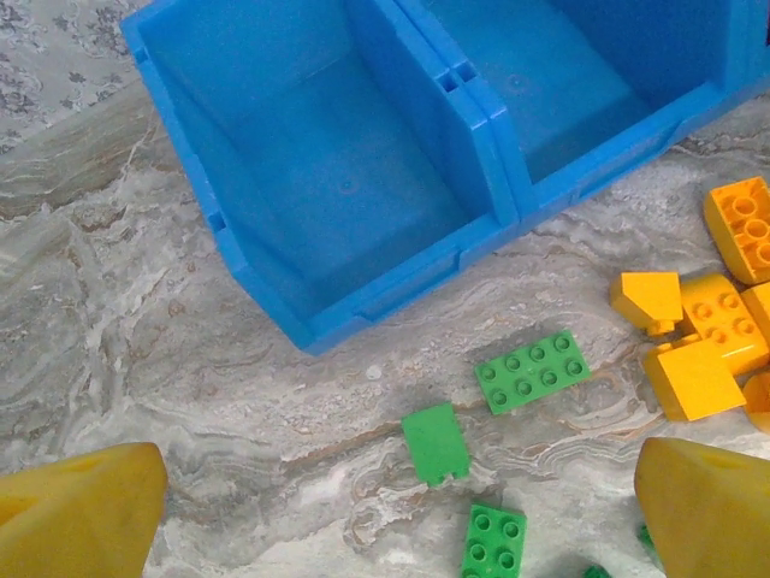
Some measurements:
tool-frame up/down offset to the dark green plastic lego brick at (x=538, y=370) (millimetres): down 96
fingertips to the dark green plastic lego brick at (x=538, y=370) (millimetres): 214
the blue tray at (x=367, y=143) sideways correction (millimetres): left 23
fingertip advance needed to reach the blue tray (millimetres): 314
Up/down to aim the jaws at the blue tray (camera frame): up
